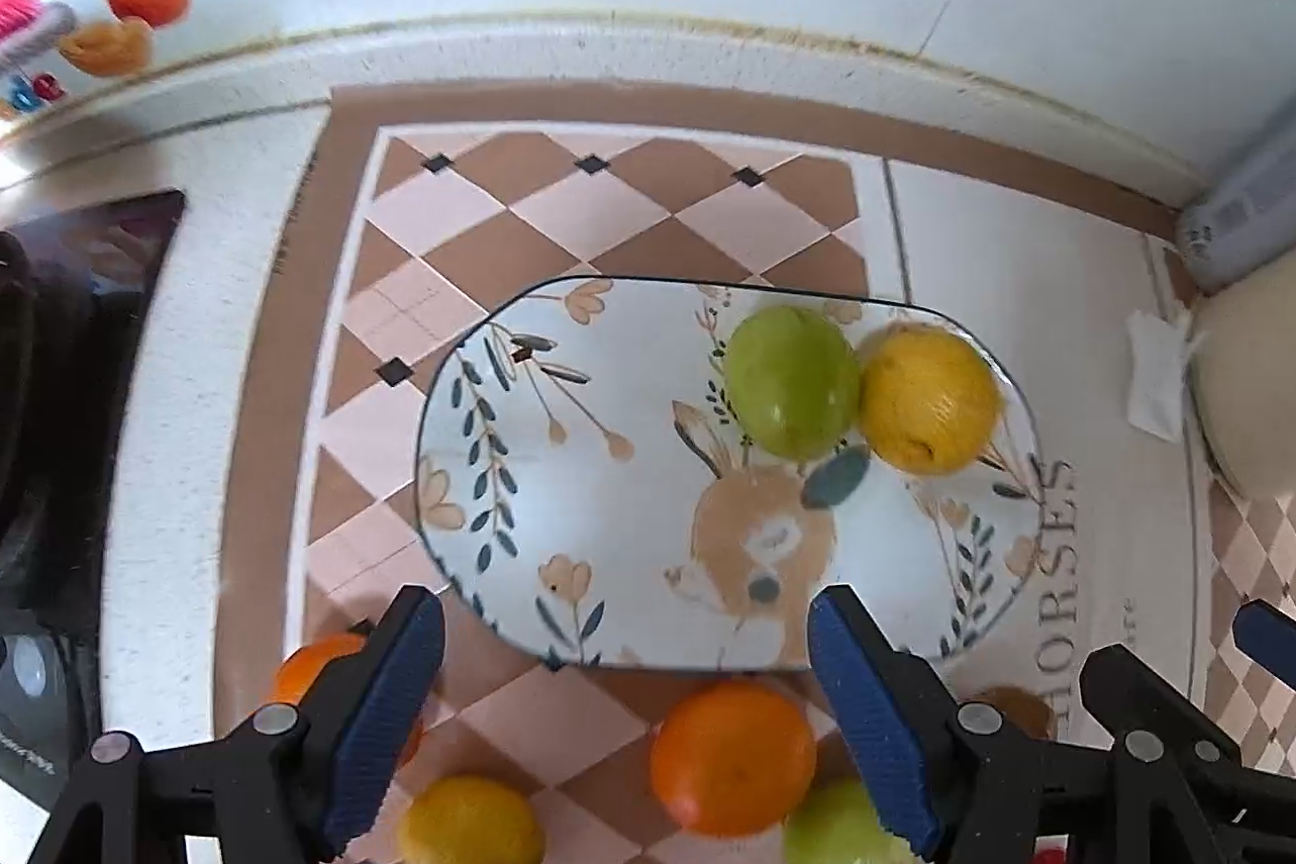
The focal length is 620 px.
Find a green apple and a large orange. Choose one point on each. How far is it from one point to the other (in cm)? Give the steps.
Green apple: pixel (789, 364), depth ≈ 22.2 cm
Large orange: pixel (732, 751), depth ≈ 19.8 cm
Offset in the image plane ≈ 14.1 cm
Depth offset = 22.2 − 19.8 = 2.4 cm
Distance = √(offset in the image plane² + depth offset²) = √(14.1² + 2.4²) = 14.3 cm
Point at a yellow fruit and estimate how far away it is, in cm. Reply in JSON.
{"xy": [469, 838], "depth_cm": 18.6}
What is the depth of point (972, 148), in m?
0.321
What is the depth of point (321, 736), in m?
0.071
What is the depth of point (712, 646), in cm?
23.0
